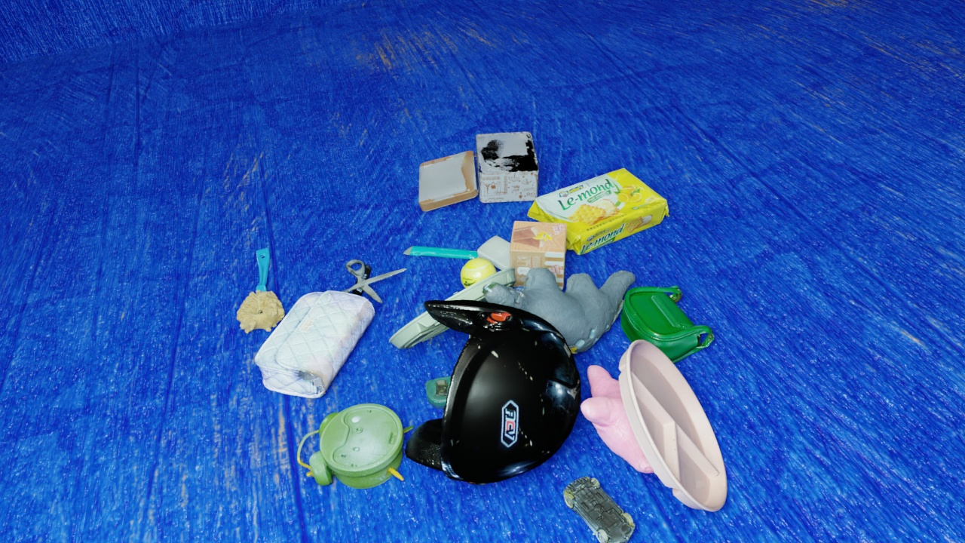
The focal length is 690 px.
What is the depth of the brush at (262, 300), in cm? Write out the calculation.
Edge pixels: (256, 251), (275, 325)
Physical size across the line of sight ≈ 14.5 cm
Size in the image = √((275 − 256)² + (325 − 251)²) = 76 px
Distance = focal length × physical size / size in the image = 690 × 14.5 / 76 = 131.6 cm
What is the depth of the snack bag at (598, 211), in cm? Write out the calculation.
Edge pixels: (528, 215), (668, 207)
Physical size across the line of sight ≈ 27.7 cm
Size in the image = √((668 − 528)² + (215 − 207)²) = 140 px
Distance = focal length × physical size / size in the image = 690 × 27.7 / 140 = 136.5 cm
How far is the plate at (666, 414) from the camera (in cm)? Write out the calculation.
Edge pixels: (632, 342), (714, 511)
Physical size across the line of sight ≈ 24.1 cm
Size in the image = √((714 − 632)² + (511 − 342)²) = 188 px
Distance = focal length × physical size / size in the image = 690 × 24.1 / 188 = 88.5 cm
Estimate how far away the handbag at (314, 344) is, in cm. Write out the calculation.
Edge pixels: (345, 291), (278, 392)
Physical size across the line of sight ≈ 20.0 cm
Size in the image = √((345 − 278)² + (392 − 291)²) = 121 px
Distance = focal length × physical size / size in the image = 690 × 20.0 / 121 = 114.0 cm
